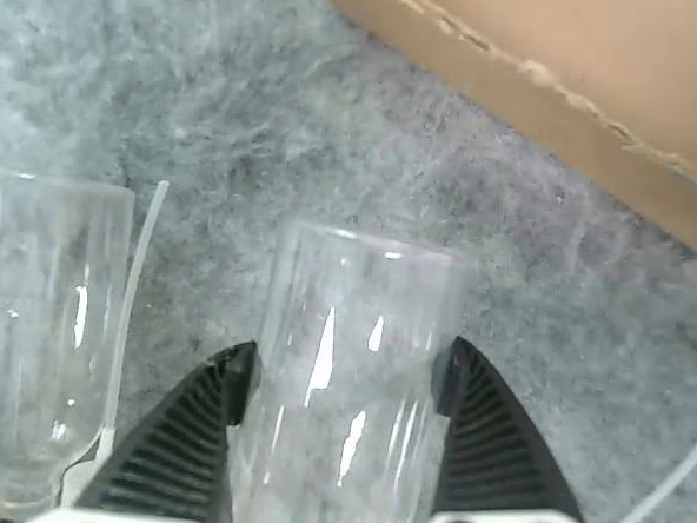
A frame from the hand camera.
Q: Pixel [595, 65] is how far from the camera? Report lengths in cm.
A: 19.4 centimeters
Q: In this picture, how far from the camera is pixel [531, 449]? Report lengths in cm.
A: 9.4 centimeters
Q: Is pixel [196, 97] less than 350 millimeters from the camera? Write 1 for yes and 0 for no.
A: 1
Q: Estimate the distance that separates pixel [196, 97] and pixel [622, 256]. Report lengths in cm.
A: 16.7 centimeters
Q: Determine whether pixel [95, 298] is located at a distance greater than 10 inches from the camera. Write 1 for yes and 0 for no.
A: 0
